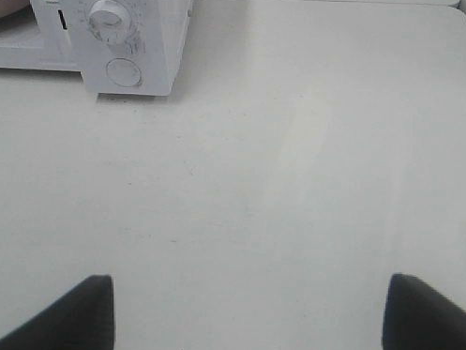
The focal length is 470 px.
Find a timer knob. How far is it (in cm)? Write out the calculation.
Location: (111, 21)
Endpoints: (95, 36), (124, 7)
Span in the image = √((124 − 95)² + (36 − 7)²) = 41 px
Real span ≈ 3.9 cm
Distance from the camera = focal length × real span ÷ span in the image = 470 × 3.9 ÷ 41 = 44.7 cm
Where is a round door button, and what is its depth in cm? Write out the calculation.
Location: (123, 70)
Endpoints: (107, 72), (140, 72)
Span in the image = 140 − 107 = 33 px
Real span ≈ 3.4 cm
Distance from the camera = focal length × real span ÷ span in the image = 470 × 3.4 ÷ 33 = 48.4 cm
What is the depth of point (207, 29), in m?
0.630
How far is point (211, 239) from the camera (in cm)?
41.6
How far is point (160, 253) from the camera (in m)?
0.406
